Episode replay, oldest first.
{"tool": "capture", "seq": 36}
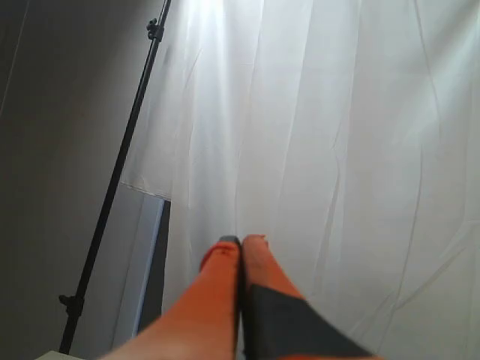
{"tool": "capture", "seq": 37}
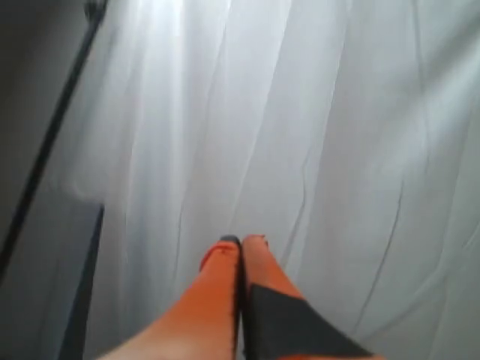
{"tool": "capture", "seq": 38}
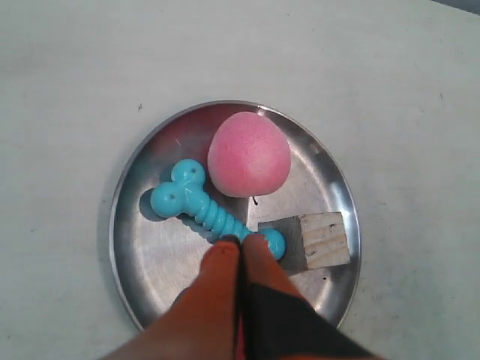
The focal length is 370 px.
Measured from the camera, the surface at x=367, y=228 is 42.6 centimeters away.
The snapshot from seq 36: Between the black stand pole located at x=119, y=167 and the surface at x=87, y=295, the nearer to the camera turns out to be the black stand pole located at x=119, y=167.
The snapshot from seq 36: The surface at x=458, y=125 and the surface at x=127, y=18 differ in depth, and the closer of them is the surface at x=458, y=125.
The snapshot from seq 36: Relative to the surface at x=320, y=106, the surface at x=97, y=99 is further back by 23.6 centimeters.
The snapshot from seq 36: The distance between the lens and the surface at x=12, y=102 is 111.6 centimeters.
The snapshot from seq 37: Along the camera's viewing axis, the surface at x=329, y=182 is 67.6 centimeters out.
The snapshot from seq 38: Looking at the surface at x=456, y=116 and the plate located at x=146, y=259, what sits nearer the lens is the plate located at x=146, y=259.
